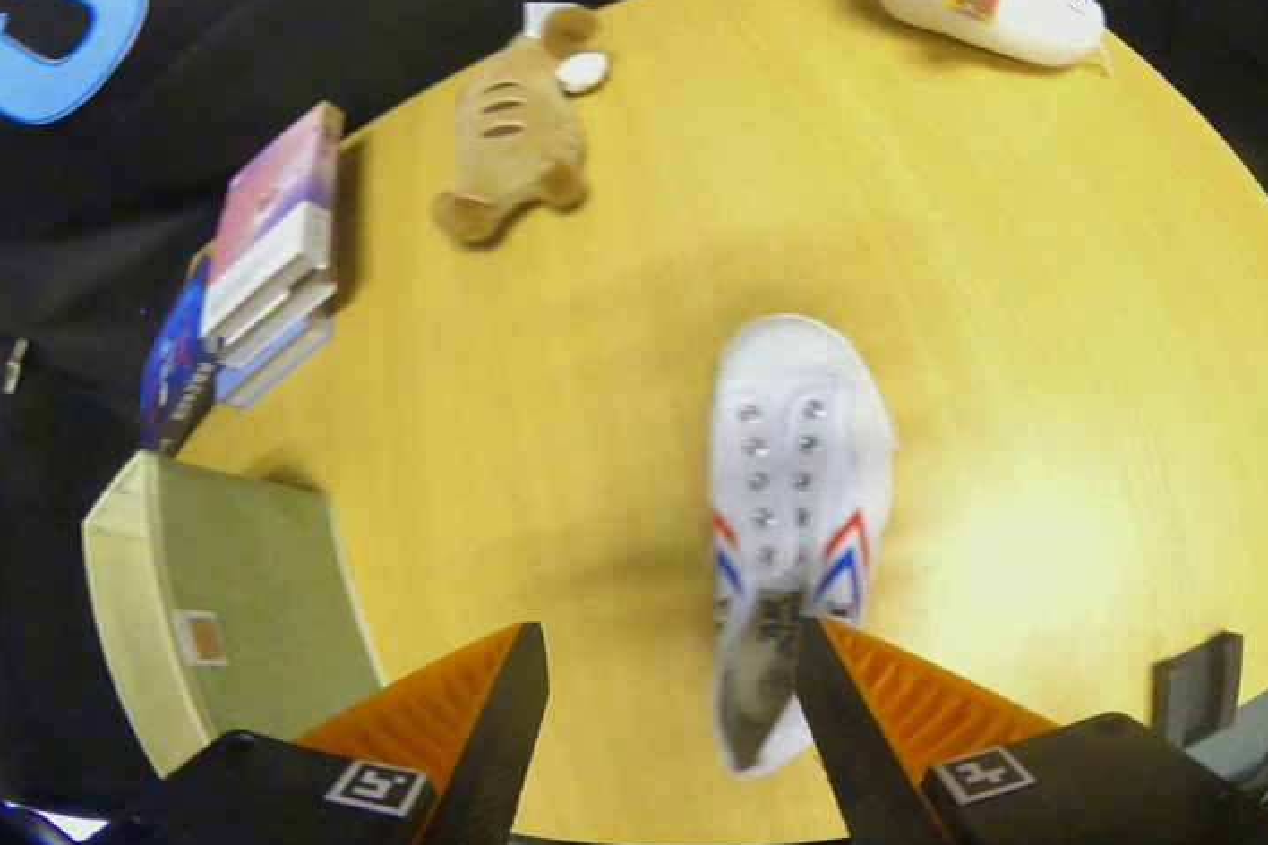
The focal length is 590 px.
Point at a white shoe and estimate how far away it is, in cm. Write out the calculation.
Location: (799, 453)
Opposite edges: (713, 544), (878, 544)
Size in the image = 878 - 713 = 165 px
Physical size: about 7.2 cm
Depth = focal length * physical size / size in the image = 590 * 7.2 / 165 = 25.7 cm
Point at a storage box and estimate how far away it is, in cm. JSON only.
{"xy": [244, 602], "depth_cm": 28.8}
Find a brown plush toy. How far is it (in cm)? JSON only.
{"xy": [516, 131], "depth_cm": 37.9}
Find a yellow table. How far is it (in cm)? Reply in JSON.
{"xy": [1086, 326], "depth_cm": 25.6}
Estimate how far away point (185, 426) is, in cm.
53.9
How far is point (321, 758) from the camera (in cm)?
6.3
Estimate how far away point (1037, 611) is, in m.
0.23
